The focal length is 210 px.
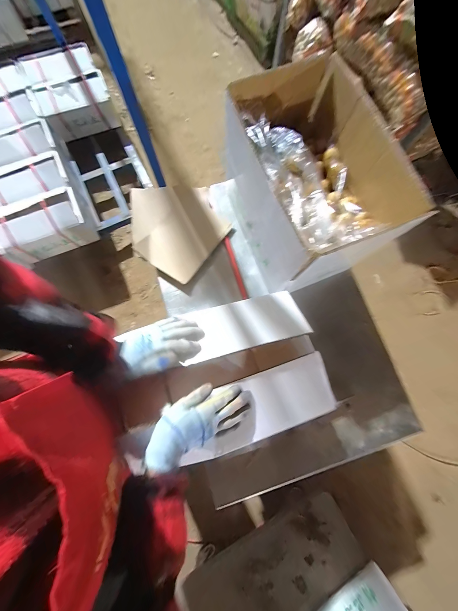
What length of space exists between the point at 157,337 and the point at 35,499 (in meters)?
0.238

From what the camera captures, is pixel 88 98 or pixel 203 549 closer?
pixel 203 549

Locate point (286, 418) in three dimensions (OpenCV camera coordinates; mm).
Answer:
(110, 217, 407)

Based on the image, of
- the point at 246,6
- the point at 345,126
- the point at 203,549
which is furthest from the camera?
the point at 246,6

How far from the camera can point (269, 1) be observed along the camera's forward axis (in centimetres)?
153.6

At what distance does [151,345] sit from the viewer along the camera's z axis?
35.6 cm

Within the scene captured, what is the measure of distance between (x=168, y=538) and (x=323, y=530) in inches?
46.80

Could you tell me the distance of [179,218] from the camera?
726mm

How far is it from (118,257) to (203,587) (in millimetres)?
1747

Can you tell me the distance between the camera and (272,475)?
547 mm

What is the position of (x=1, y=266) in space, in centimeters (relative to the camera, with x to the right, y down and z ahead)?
(-27.2, -4.6, 25.3)

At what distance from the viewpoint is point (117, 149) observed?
5.191ft

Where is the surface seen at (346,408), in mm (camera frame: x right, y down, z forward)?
(316, 276, 570)

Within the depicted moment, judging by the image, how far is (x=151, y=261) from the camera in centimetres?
65.1

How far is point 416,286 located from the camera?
1459 millimetres

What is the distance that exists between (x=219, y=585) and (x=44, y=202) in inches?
78.70

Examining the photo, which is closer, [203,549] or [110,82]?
[203,549]

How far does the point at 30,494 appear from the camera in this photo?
0.149 metres

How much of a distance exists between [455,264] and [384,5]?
1.609m

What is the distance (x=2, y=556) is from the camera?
0.120 meters

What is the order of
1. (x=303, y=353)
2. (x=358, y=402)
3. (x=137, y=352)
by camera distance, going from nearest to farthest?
(x=137, y=352) → (x=303, y=353) → (x=358, y=402)

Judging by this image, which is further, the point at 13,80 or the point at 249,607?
the point at 13,80

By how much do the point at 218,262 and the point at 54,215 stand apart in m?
1.061
